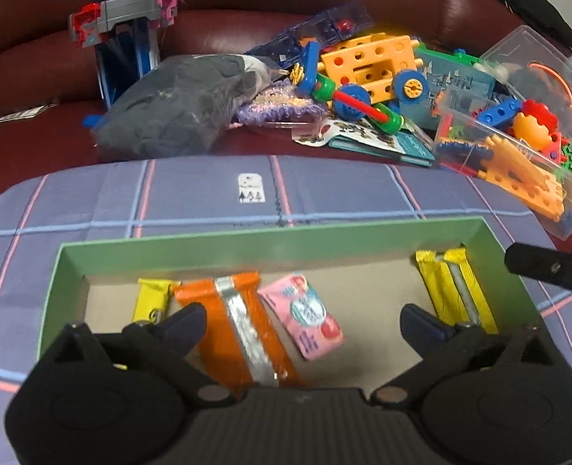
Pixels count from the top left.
quick q: the pink packet near 303,321 farther from cam than the purple plaid cloth near 201,195?
Nope.
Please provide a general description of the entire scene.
A black gripper is positioned over a shallow green box containing several brightly wrapped items in yellow, orange and pink. The box rests on a blue-grey striped cloth. Behind it, colourful plastic toys, a grey bag and transparent containers are set against a dark red surface.
What is the true 3D distance from the pink packet near 303,321 to the green tray near 258,244? Answer in cm. Number only.
6.7
In this picture, how far from the camera is the green tray near 258,244? Answer in cm. Number only.
22.8
Estimate the camera's range to the yellow bar near 456,293. Answer in cm. Number only.
24.0
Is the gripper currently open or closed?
The gripper is open, with its two black fingers held apart.
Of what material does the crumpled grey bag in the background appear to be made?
The crumpled grey bag appears to be made of thin plastic.
